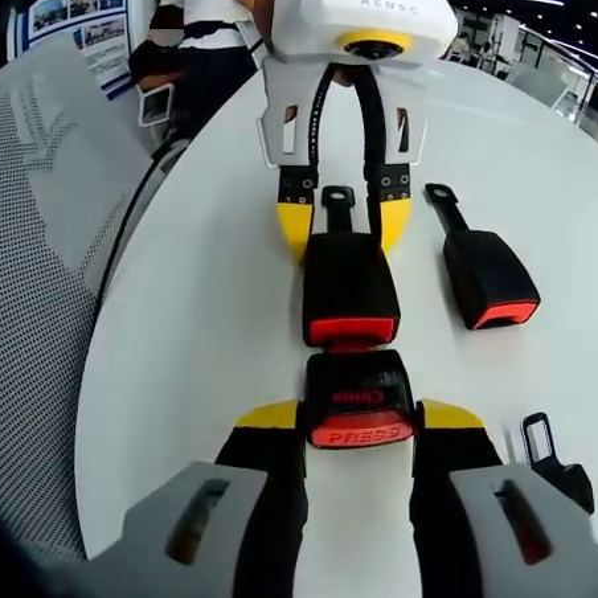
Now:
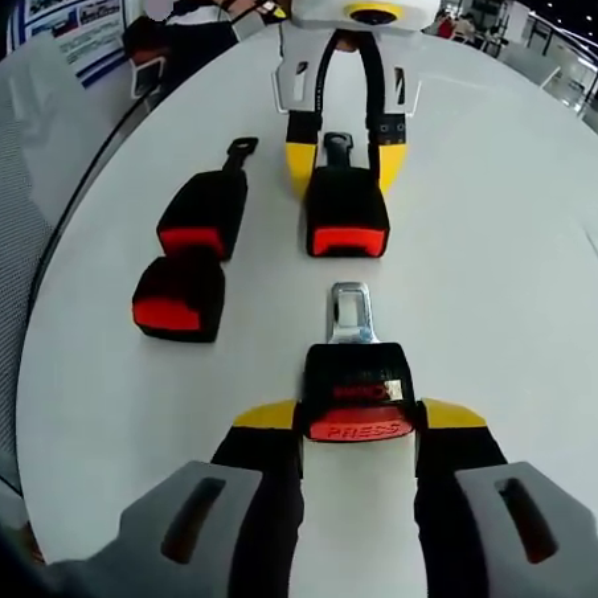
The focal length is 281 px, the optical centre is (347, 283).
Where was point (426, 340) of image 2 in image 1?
[561, 392]
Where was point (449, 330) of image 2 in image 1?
[572, 379]
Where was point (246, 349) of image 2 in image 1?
hidden
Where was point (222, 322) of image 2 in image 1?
hidden
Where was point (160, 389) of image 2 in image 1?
[343, 498]
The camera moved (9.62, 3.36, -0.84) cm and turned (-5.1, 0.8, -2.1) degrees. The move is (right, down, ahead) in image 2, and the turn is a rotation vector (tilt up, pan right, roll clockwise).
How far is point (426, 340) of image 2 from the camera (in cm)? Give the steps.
Match in image 1: (561, 392)
Lens distortion: too large to triangulate
Estimated depth ≈ 15.7 cm
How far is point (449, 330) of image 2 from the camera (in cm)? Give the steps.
Match in image 1: (572, 379)
Lens distortion: too large to triangulate
Estimated depth ≈ 16.2 cm
